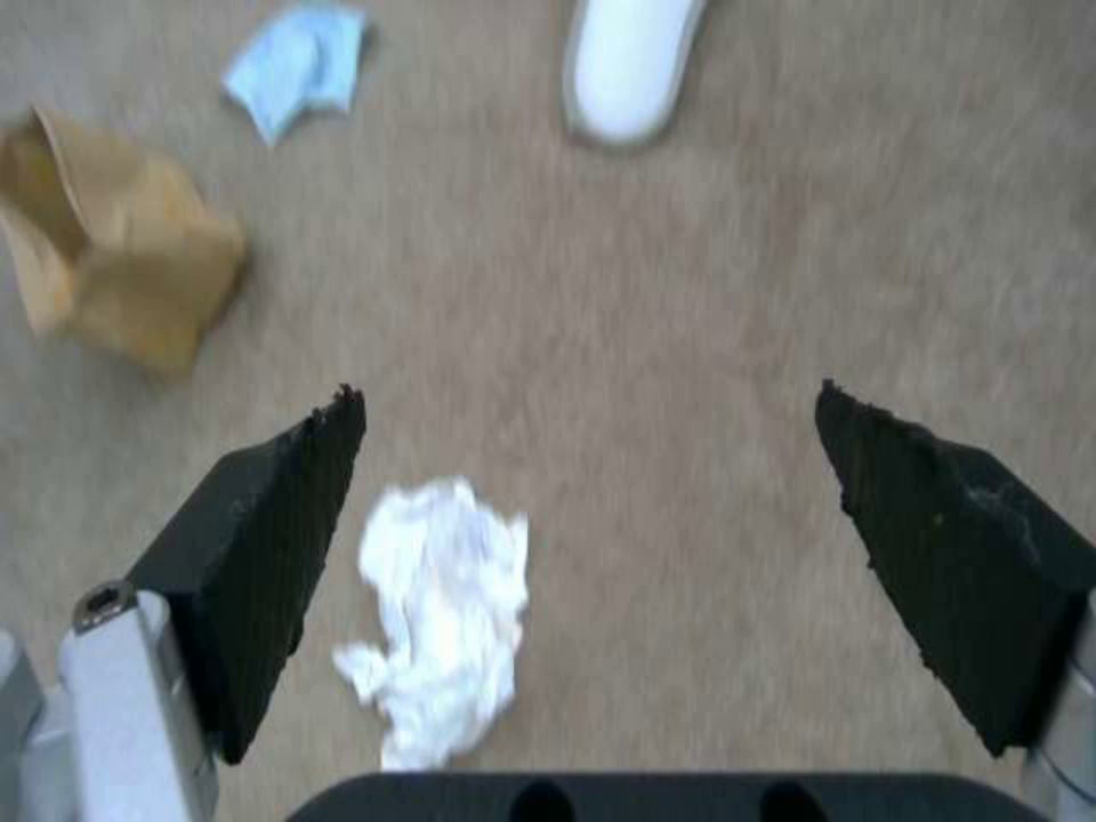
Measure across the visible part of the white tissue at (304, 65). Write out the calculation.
True size ≈ 12.6 cm
Endpoints: (232, 98), (360, 41)
Apparent size = √((360 − 232)² + (98 − 41)²) = 140 px
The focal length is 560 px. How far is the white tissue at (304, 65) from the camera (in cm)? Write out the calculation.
Distance = focal length × true size / apparent size = 560 × 12.6 / 140 = 50.4 cm
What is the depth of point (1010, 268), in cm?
35.3
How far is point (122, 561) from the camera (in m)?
0.345
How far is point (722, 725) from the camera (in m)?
0.267
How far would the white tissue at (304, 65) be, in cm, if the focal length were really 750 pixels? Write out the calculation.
Distance = focal length × true size / apparent size = 750 × 12.6 / 140 = 67.5 cm
